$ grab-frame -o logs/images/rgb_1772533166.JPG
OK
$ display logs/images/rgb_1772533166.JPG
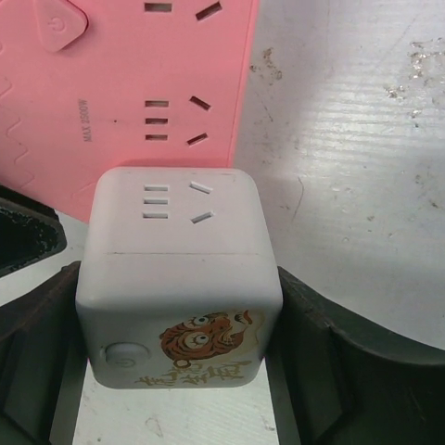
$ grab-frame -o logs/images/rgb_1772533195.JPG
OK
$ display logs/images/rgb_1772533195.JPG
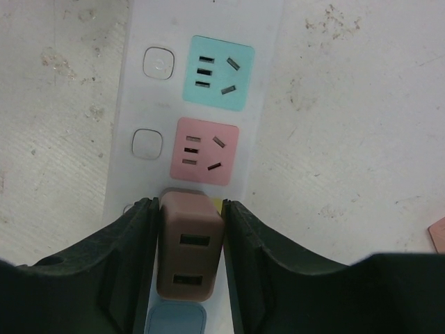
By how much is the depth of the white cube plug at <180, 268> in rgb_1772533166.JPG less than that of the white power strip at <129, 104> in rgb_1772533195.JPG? 0.049 m
